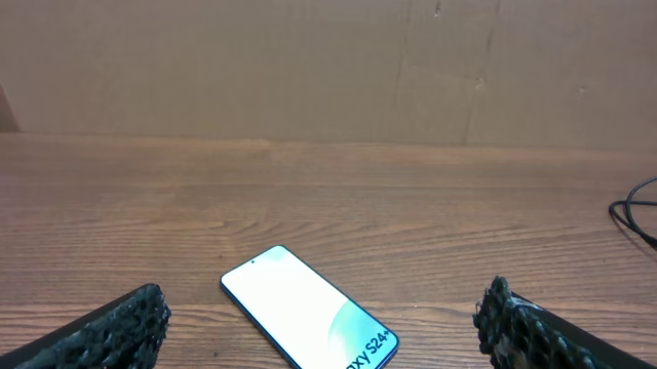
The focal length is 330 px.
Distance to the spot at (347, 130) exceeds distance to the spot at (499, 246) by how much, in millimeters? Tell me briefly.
237 millimeters more distance.
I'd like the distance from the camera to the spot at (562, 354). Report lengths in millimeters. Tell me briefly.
Approximately 66 millimeters.
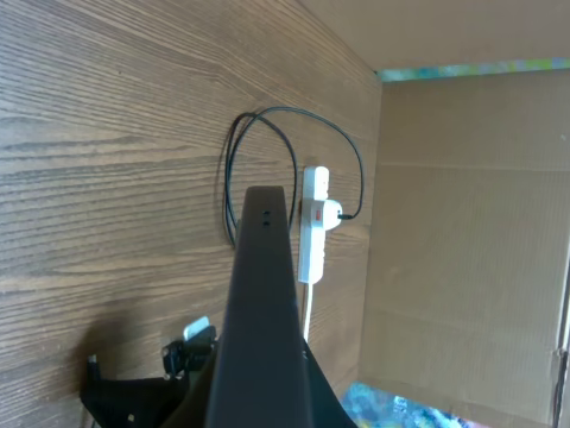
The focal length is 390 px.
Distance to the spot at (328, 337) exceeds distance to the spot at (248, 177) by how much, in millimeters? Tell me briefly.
310 millimeters more distance.
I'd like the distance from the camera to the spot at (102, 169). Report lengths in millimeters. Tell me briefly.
Approximately 340 millimeters.
